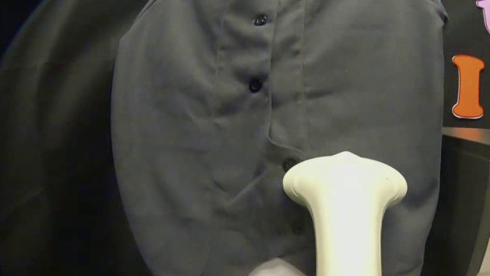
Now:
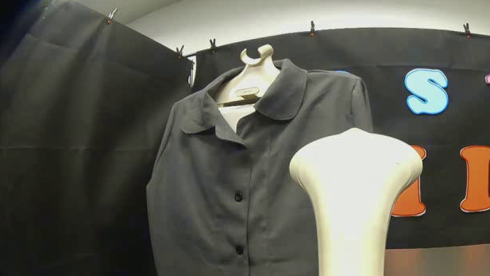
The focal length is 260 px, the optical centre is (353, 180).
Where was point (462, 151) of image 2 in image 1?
[454, 58]
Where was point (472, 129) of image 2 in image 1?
[463, 42]
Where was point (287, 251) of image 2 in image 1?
[331, 81]
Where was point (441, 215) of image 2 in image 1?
hidden
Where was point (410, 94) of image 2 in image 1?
hidden
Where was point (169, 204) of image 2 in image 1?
[151, 52]
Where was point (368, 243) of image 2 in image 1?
moved
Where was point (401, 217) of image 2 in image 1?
hidden
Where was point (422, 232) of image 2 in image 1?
hidden
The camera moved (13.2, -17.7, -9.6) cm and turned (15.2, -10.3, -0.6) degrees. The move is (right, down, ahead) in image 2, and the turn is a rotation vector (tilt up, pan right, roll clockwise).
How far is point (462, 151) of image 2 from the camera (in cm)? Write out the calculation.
Match in image 1: (454, 58)
Lens distortion: too large to triangulate
Estimated depth ≈ 109.9 cm
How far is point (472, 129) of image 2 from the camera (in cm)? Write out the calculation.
Match in image 1: (463, 42)
Lens distortion: too large to triangulate
Estimated depth ≈ 109.9 cm
